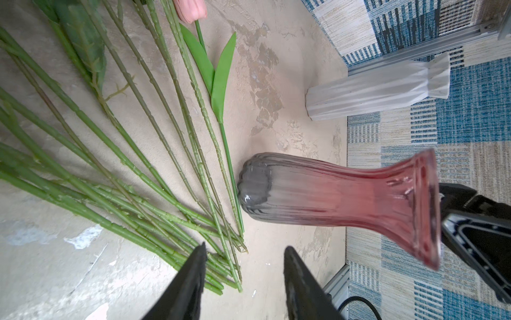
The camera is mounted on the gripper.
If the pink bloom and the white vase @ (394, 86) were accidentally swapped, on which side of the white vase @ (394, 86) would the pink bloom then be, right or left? right
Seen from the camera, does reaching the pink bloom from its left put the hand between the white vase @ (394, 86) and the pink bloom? no
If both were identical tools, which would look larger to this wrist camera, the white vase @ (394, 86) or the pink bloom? the pink bloom
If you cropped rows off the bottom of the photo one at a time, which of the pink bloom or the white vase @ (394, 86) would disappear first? the white vase
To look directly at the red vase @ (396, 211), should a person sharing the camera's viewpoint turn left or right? right
